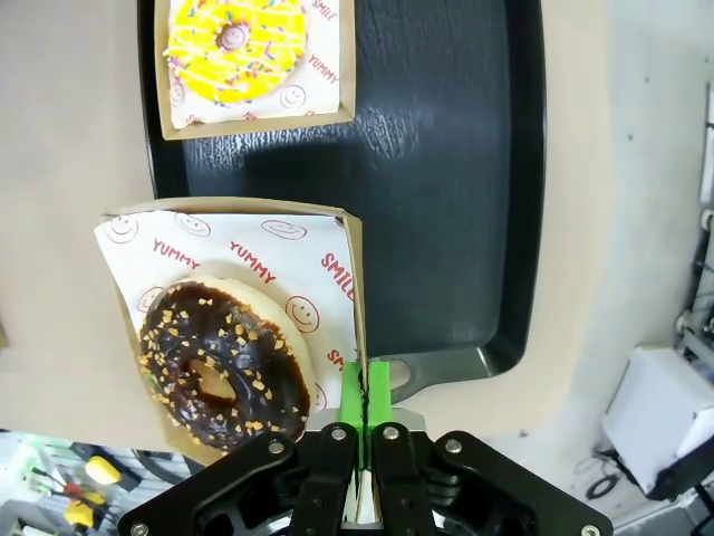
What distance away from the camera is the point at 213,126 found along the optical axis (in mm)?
247

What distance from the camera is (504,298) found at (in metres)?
0.34

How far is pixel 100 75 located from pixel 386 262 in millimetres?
281

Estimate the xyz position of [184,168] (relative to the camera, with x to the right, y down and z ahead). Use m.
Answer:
(-0.134, -0.082, 0.278)

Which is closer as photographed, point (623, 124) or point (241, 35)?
point (241, 35)

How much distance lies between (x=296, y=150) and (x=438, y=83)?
115 mm

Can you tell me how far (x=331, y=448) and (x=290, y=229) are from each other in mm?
75

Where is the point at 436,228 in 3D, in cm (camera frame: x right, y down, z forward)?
(5.8, -3.8, 31.2)

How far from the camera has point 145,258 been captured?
14.8 cm

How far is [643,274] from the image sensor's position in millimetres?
1364

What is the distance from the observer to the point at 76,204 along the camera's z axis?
0.29 m

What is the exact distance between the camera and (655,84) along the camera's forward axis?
3.427 feet

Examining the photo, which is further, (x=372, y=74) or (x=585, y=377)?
(x=585, y=377)

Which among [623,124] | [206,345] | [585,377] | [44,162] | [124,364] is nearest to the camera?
[206,345]

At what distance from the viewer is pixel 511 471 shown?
0.08m

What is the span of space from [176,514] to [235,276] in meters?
0.09

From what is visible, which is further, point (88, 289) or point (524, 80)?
point (88, 289)

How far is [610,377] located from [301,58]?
74.03 inches

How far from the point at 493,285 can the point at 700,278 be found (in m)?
1.77

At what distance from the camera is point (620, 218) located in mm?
1260

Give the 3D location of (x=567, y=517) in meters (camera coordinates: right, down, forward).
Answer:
(0.043, 0.050, 0.067)

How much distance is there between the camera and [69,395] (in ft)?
1.20

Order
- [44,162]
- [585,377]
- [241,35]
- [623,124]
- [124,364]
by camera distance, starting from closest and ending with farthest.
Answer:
[241,35] → [44,162] → [124,364] → [623,124] → [585,377]
